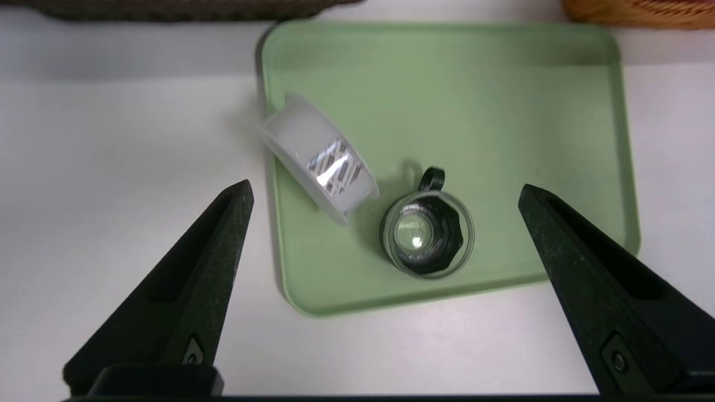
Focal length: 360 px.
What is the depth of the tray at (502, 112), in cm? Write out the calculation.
Actual size ≈ 27.3 cm
Edge pixels: (433, 24), (463, 295)
Size in pixels = sqrt((463 - 433)^2 + (295 - 24)^2) = 273 px
Distance = focal length * actual size / size in pixels = 360 * 27.3 / 273 = 36.0 cm
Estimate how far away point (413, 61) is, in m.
0.357
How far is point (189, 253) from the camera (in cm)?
8.7
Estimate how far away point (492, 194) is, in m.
0.369
